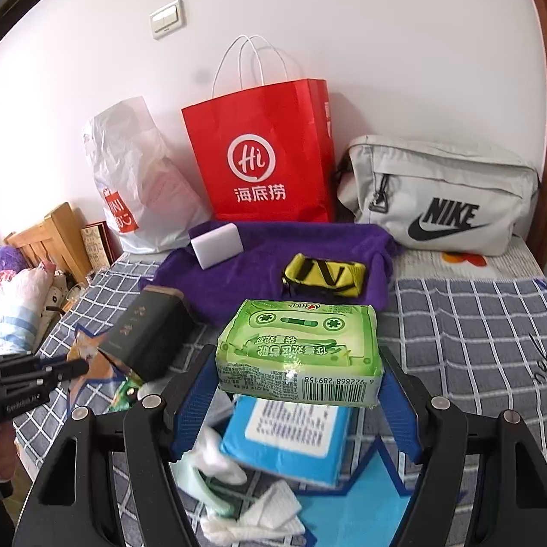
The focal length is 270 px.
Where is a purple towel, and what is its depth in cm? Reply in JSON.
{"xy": [215, 291], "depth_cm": 38.6}
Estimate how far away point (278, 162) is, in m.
0.391
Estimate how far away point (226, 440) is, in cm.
17.3
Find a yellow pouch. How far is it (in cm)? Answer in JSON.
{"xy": [306, 274], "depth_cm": 35.4}
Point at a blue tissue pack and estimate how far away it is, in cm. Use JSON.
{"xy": [287, 439], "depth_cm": 16.9}
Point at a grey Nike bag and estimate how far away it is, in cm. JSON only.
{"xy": [437, 197], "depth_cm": 34.1}
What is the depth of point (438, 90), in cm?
33.8
